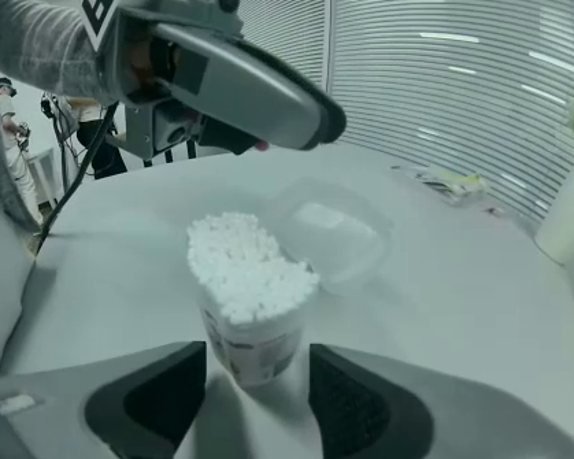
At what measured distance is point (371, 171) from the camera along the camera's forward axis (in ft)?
1.673

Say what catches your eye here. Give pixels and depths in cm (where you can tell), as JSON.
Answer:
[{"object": "clear lid", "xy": [334, 234]}, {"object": "white swab heads", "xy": [247, 255]}, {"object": "cotton swab container", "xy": [252, 332], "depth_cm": 7.0}]

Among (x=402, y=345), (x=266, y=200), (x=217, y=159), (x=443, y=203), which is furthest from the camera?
(x=217, y=159)

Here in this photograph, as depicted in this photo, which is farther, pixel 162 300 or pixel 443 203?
pixel 443 203

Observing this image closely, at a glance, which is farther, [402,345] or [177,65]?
[402,345]

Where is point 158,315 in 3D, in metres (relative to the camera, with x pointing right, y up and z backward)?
(-0.095, -0.065, -0.128)

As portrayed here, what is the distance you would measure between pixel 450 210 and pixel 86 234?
1.956 ft

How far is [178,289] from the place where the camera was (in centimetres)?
15.2

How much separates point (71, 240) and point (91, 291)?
126 millimetres

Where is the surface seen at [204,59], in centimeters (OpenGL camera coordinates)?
(-3.7, 8.3, -7.9)

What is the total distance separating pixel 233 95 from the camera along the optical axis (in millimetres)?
89

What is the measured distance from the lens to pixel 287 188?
1.175 ft

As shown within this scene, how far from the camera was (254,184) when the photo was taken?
364 millimetres

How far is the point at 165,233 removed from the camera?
217mm

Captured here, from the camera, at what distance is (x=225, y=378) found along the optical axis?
10.1cm

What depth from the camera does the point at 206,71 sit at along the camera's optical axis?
8.3cm

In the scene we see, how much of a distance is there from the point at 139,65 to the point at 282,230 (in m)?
0.199

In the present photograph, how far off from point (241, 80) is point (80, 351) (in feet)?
0.652
